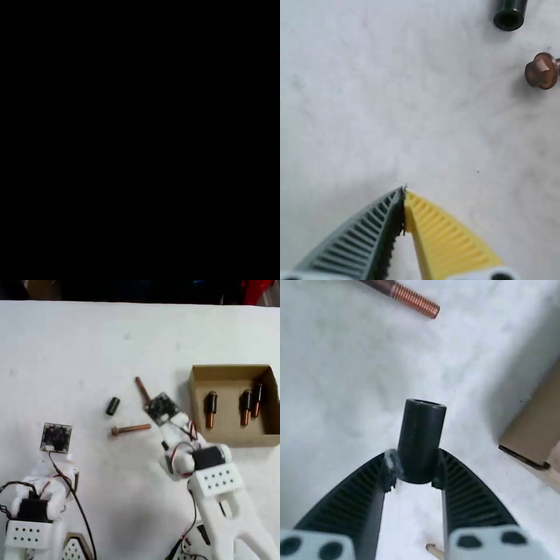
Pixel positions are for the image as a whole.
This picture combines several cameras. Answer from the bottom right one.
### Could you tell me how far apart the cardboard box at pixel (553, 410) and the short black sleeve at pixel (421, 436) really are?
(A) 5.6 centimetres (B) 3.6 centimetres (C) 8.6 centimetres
C

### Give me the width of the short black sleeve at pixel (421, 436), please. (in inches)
0.7 inches

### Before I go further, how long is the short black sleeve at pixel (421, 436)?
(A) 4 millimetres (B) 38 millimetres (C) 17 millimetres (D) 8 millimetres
B

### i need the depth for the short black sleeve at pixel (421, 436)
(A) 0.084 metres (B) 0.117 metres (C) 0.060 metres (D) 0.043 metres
B

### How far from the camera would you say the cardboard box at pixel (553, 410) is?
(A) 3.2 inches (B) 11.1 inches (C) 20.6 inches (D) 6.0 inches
D

